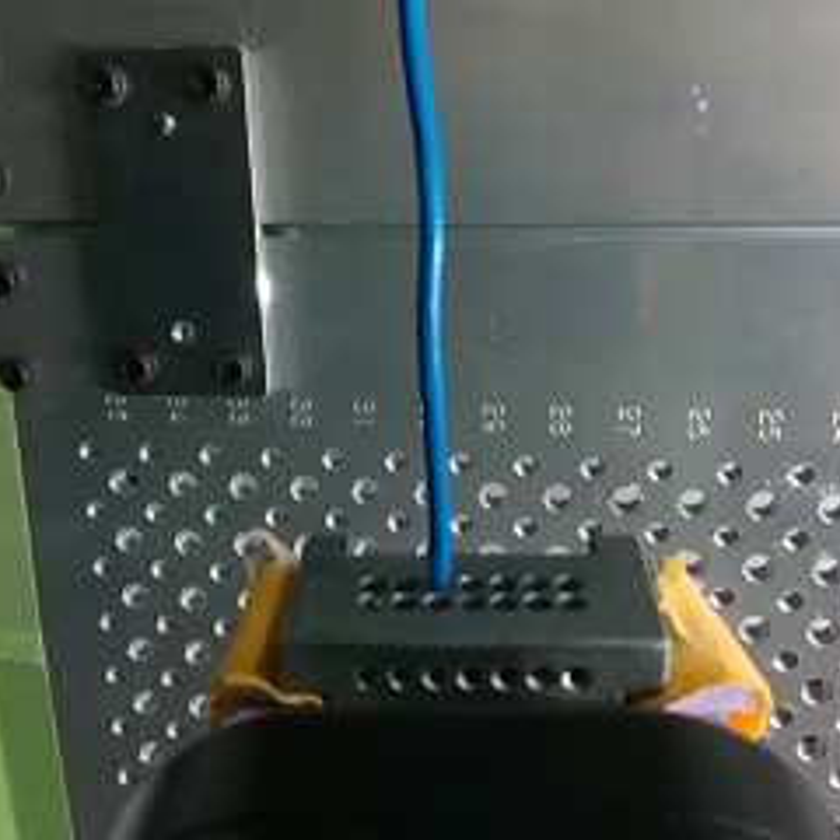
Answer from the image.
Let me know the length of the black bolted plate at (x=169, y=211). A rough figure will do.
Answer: 97 millimeters.
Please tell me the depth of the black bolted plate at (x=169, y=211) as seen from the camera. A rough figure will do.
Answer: 307 millimeters.
